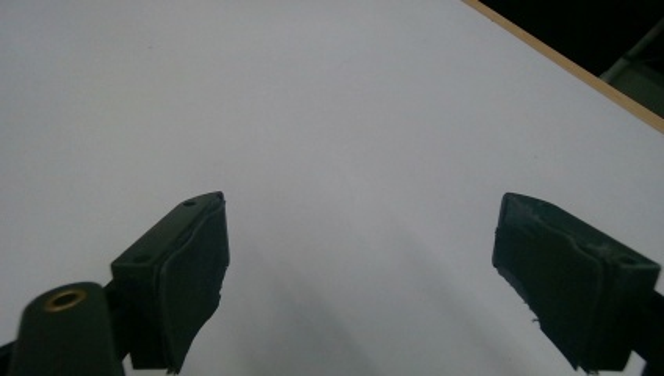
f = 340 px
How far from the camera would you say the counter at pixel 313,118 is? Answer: Approximately 20.6 centimeters.
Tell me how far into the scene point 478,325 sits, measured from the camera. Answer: Approximately 14.9 centimeters.
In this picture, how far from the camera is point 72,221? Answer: Approximately 13.4 centimeters.
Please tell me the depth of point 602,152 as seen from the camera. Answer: Approximately 26.4 centimeters.
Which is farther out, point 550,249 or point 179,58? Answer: Point 179,58.
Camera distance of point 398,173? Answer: Approximately 19.5 centimeters.
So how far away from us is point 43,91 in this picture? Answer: Approximately 17.0 centimeters.
